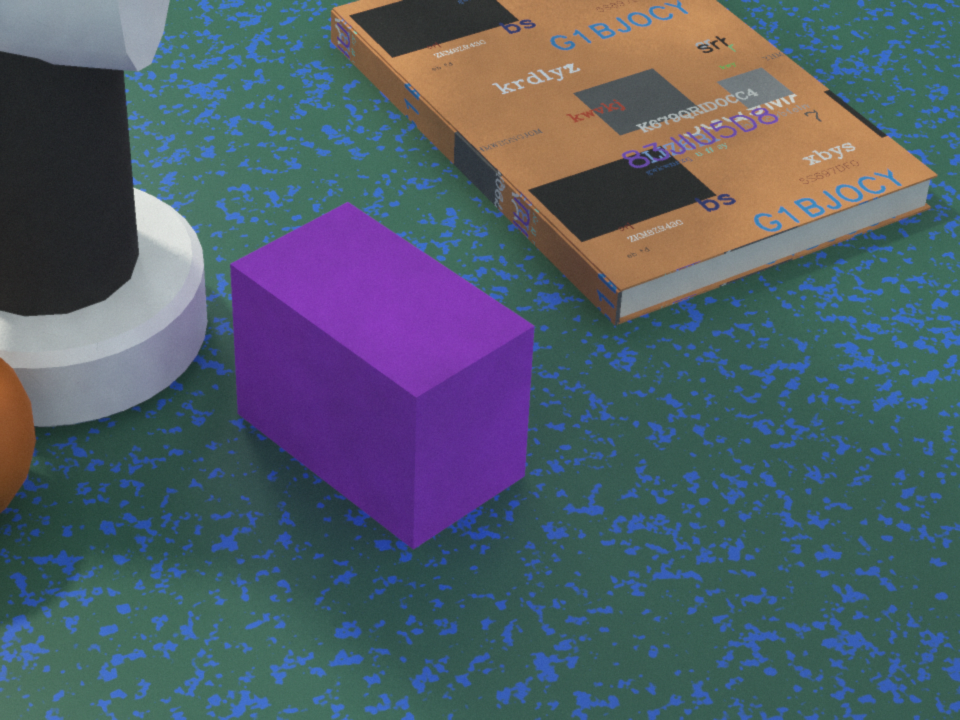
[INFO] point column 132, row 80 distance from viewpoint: 95 cm.
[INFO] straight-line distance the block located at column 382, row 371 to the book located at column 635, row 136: 24 cm.
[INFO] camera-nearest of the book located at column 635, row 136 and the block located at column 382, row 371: The block.
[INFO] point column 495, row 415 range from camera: 73 cm.
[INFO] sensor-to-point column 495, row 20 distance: 97 cm.
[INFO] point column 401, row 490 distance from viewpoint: 73 cm.
